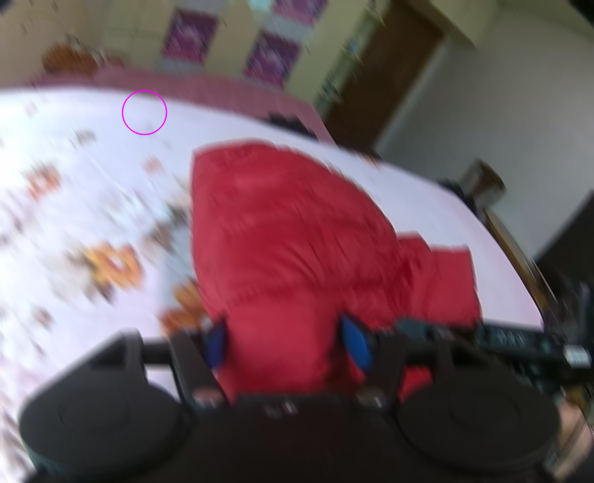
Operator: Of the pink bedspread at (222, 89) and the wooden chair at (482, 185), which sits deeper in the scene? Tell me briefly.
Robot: The wooden chair, I'd say.
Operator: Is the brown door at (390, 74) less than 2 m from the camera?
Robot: no
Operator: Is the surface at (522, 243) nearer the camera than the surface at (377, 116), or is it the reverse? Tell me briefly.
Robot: The surface at (522, 243) is nearer.
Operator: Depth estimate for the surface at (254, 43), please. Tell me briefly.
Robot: Approximately 1.77 m.
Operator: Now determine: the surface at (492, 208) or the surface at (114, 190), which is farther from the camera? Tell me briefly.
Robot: The surface at (492, 208) lies farther out.
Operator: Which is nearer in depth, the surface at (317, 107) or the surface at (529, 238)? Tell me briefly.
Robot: The surface at (529, 238), it seems.
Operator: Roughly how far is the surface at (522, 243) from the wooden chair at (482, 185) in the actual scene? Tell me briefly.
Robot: They're about 0.63 m apart.
